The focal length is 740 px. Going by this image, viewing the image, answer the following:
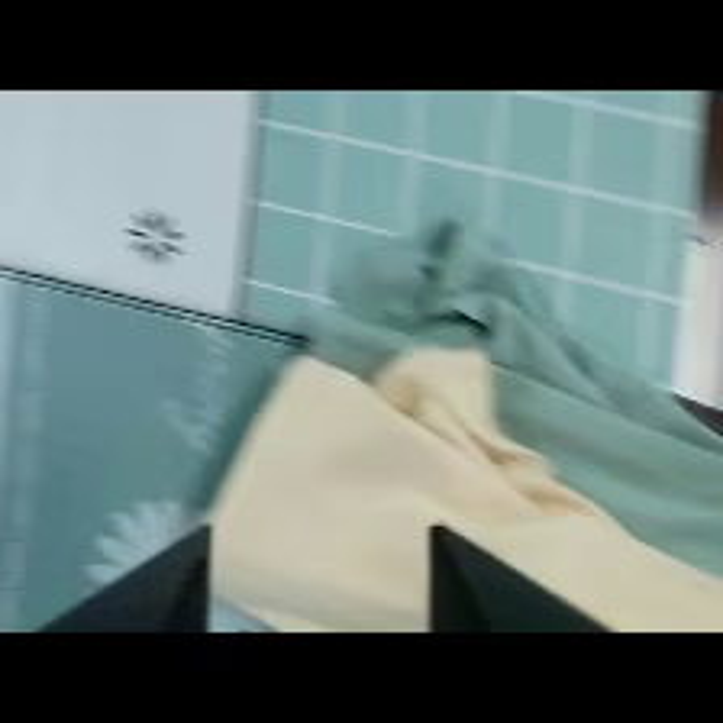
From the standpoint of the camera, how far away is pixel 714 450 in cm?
47.5

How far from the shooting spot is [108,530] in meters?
0.51

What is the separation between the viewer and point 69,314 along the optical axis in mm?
513

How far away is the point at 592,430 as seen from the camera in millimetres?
481

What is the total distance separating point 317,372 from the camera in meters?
0.49

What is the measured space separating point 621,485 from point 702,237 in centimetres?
17.1

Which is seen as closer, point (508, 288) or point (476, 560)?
point (476, 560)

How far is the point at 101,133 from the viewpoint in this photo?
52.9 centimetres

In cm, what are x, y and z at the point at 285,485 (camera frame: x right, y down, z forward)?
(-1.8, 5.5, 48.0)

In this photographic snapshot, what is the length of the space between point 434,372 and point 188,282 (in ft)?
0.59

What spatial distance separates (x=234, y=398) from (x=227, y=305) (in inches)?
2.65

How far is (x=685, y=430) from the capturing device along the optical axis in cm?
47.6

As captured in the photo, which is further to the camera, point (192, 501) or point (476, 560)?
point (192, 501)

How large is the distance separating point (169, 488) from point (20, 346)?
14.6 cm

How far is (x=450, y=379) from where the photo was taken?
483 millimetres

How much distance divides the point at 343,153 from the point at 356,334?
0.417ft

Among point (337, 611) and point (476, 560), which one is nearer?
point (476, 560)

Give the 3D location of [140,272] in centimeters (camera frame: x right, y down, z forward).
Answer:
(-12.2, -9.1, 52.1)

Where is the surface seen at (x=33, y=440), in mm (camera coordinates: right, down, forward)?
(-196, 27, 518)

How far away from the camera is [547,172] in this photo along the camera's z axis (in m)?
0.50

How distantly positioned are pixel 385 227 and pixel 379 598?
24.7 centimetres
